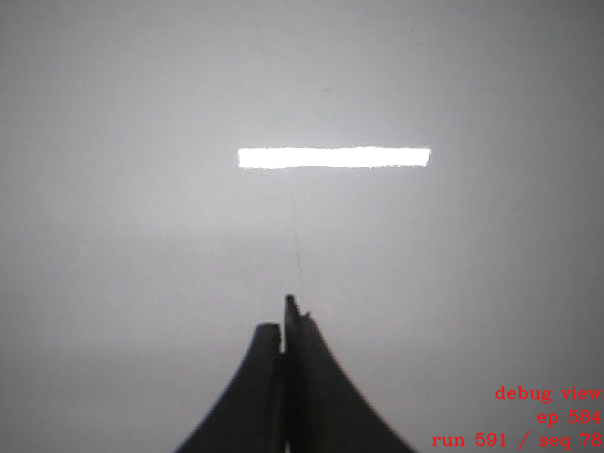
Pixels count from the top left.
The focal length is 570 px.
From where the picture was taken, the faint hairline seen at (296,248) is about two hundred ninety-nine millimetres away.
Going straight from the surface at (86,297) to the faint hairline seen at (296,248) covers one hundred sixteen millimetres.
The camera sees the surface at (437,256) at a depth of three hundred millimetres.
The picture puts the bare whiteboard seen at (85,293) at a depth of three hundred five millimetres.
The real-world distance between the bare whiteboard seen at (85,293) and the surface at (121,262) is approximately twenty-six millimetres.
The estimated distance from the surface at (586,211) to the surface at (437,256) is eighty millimetres.
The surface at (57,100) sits three hundred nine millimetres from the camera.
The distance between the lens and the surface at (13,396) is three hundred six millimetres.
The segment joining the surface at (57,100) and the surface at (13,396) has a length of one hundred sixty-two millimetres.
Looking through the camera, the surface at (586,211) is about three hundred three millimetres away.
